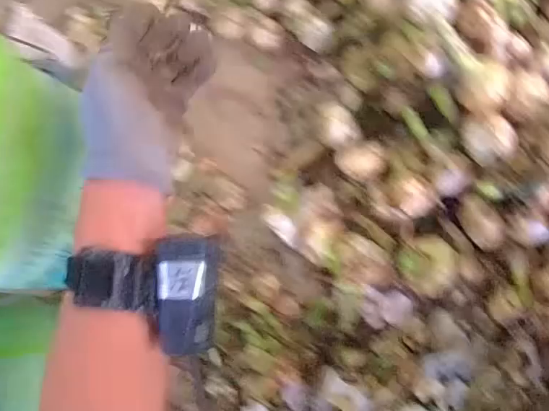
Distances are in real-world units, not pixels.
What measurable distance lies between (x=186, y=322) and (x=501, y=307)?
0.351 meters

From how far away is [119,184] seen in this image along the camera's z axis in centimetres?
26.1

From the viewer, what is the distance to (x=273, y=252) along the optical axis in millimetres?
576

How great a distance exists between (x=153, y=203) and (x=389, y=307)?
1.099 ft

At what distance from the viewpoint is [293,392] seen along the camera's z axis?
48.0 cm

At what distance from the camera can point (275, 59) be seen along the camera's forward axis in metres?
0.621

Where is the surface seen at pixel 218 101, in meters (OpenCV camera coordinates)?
(-0.083, -0.158, 0.659)

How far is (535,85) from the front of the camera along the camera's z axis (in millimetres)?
384

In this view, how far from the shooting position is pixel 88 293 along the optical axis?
0.240 metres

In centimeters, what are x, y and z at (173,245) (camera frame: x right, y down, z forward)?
(-5.7, 2.2, 24.6)

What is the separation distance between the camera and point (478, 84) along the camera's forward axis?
389 millimetres

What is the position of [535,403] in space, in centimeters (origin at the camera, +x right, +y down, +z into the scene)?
(29.0, 20.6, 38.8)

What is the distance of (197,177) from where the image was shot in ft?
2.049

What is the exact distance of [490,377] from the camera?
425mm
